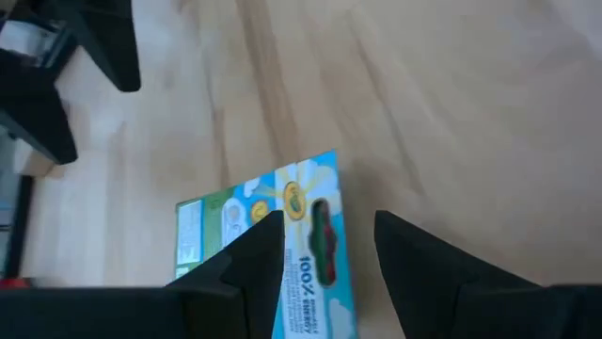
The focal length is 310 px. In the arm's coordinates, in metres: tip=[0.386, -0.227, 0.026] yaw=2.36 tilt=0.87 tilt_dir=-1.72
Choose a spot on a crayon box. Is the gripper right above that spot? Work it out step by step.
Crayon box: pixel (301, 236)
Where the gripper would land: (337, 227)
Offset right in the image ≈ -0.016 m
Offset up in the image ≈ -0.002 m
Image right, in the arm's axes = (cos(yaw), sin(yaw)) = (cos(2.36), sin(2.36)) = (-0.710, 0.704)
Image up, in the arm's axes = (-sin(yaw), cos(yaw)) = (-0.704, -0.710)
Move = offset right × image right + offset up × image up = -0.016 × (-0.710, 0.704) + (-0.002) × (-0.704, -0.710) = (0.013, -0.010) m
Goal = tip + move = (0.386, -0.227) + (0.013, -0.010) = (0.399, -0.237) m
Distance to move = √(0.013² + (-0.010)²) = 0.016 m
Lined up (within 0.02 m)? 0.016 < 0.02, so yes
